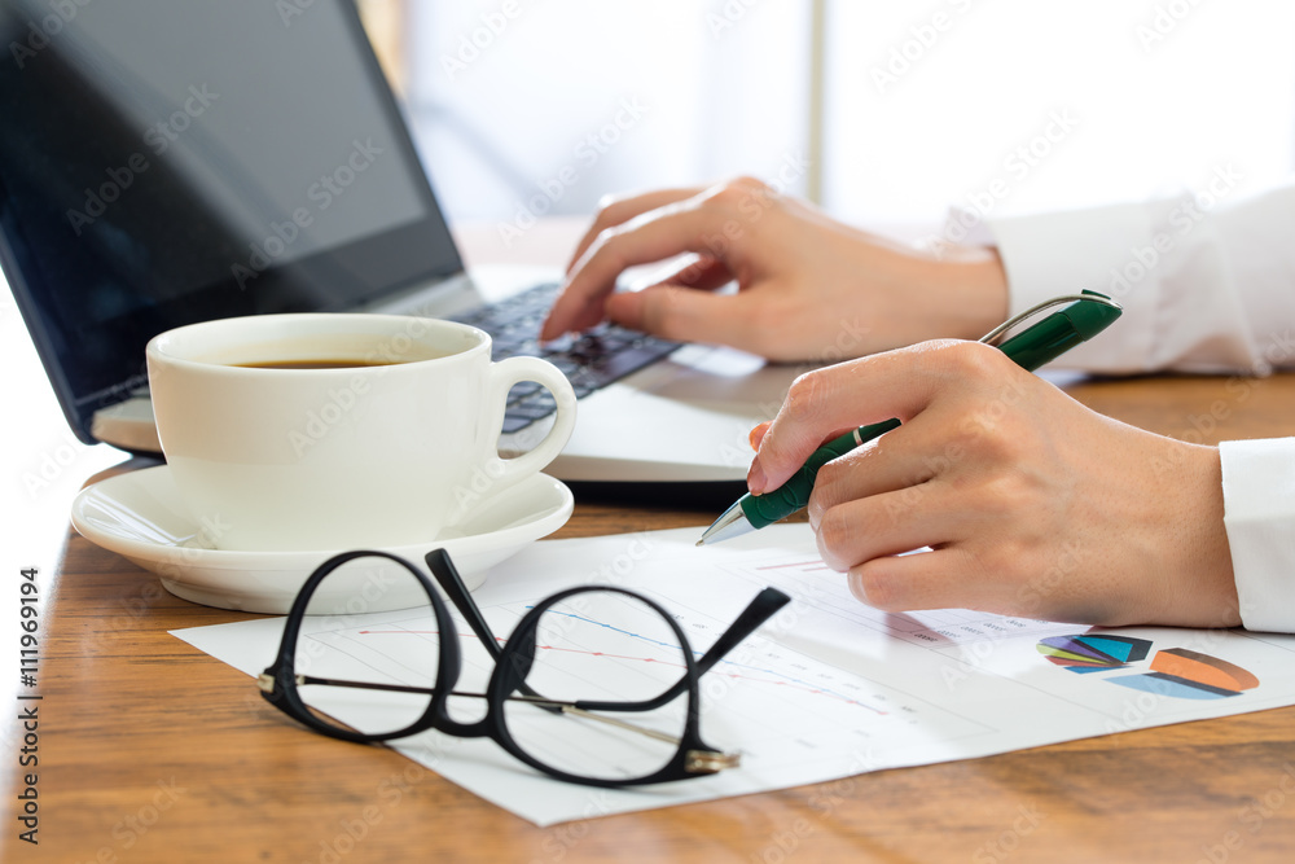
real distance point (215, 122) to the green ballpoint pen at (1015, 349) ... 39.7 cm
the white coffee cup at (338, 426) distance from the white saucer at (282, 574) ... 4.6 cm
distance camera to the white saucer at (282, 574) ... 50.9 cm
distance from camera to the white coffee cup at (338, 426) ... 51.6 cm
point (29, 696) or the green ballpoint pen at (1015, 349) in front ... point (29, 696)
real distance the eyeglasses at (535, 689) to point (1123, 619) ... 17.9 cm
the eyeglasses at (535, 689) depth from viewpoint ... 47.5 cm
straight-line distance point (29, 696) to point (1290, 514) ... 36.3 cm
